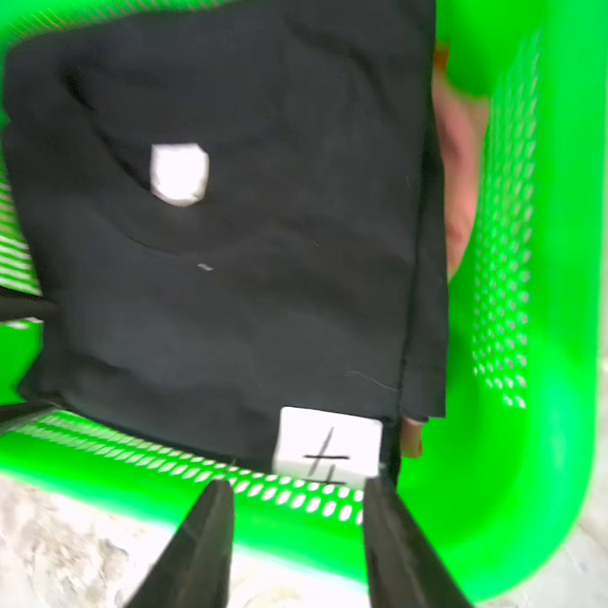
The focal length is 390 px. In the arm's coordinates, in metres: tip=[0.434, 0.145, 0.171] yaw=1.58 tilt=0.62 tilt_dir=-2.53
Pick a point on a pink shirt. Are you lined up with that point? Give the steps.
Pink shirt: at (460, 176)
Going straight down, the gripper lands at: (374, 405)
Error right in the image ≈ 0.038 m
Error up in the image ≈ 0.101 m
Image right, in the arm's axes = (cos(yaw), sin(yaw)) = (cos(1.58), sin(1.58)) = (-0.009, 1.000)
Image up, in the arm's axes = (-sin(yaw), cos(yaw)) = (-1.000, -0.009)
Move = error right × image right + error up × image up = 0.038 × (-0.009, 1.000) + 0.101 × (-1.000, -0.009) = (-0.101, 0.037) m
New position = tip + move = (0.434, 0.145) + (-0.101, 0.037) = (0.333, 0.182) m
Length of the move = √((-0.101)² + 0.037²) = 0.108 m
Lined up (within 0.02 m)? 0.108 ≥ 0.02, so no
